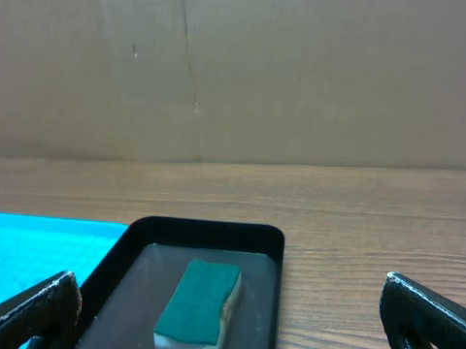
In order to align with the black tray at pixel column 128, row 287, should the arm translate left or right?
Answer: Left, no doubt.
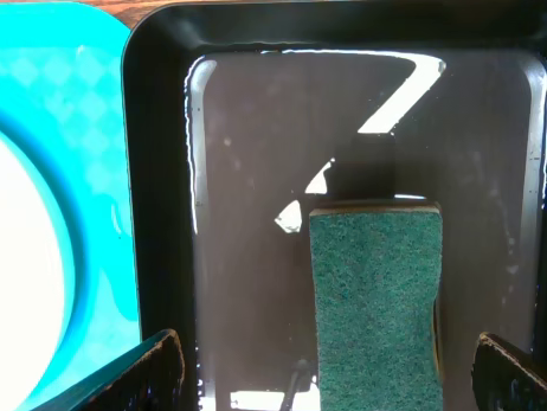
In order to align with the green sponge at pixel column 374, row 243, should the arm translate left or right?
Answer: Right, no doubt.
